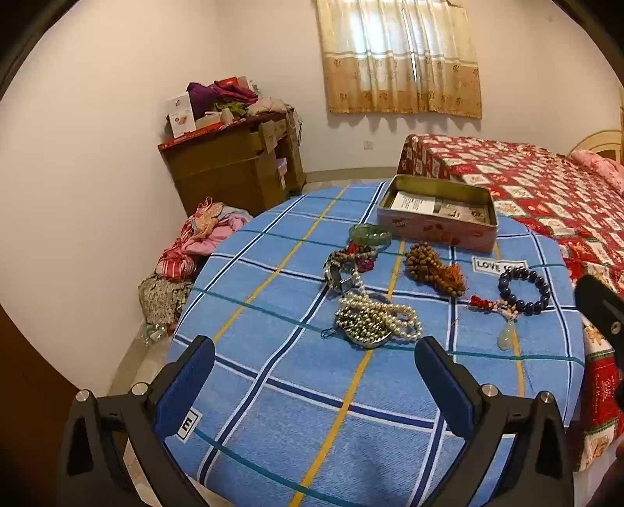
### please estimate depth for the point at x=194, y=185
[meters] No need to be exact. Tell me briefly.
It's about 1.24 m away.

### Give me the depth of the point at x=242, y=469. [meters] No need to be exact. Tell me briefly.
The camera is 0.14 m from the point at x=242, y=469.

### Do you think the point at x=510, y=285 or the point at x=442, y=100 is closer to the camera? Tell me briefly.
The point at x=510, y=285, by the look of it.

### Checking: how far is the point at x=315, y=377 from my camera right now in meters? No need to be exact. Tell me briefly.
The point at x=315, y=377 sits about 0.20 m away.

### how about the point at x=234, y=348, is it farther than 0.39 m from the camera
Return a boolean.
False

